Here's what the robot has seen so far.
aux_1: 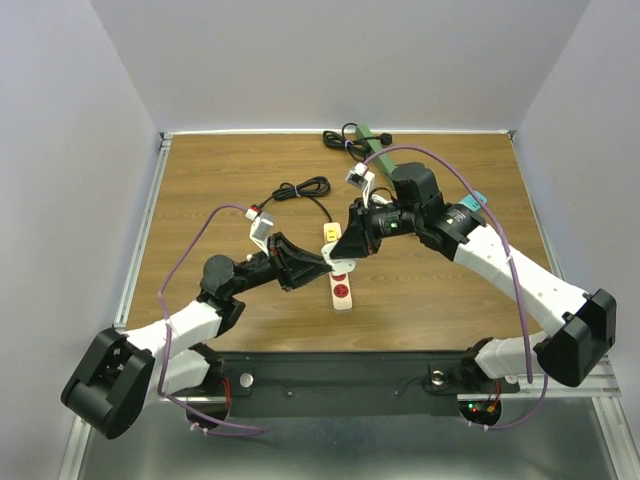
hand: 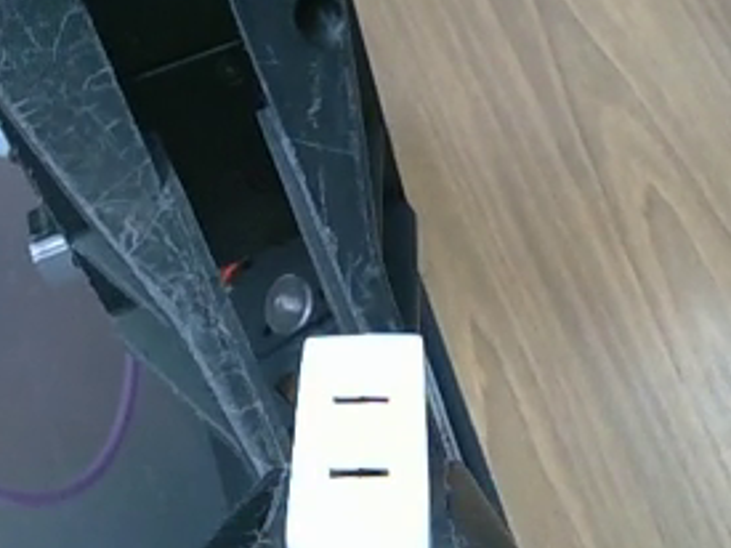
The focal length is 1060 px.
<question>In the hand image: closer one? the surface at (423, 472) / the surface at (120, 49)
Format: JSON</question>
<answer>{"result": "surface at (423, 472)"}</answer>
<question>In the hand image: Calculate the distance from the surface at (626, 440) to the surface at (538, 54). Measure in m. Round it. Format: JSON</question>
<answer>{"result_m": 0.17}</answer>
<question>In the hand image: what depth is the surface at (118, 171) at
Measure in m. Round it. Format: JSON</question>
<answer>{"result_m": 0.17}</answer>
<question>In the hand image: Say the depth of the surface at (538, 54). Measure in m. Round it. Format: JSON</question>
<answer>{"result_m": 0.46}</answer>
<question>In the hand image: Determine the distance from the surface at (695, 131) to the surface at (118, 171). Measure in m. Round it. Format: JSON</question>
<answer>{"result_m": 0.29}</answer>
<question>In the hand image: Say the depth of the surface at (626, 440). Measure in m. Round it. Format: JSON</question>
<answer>{"result_m": 0.39}</answer>
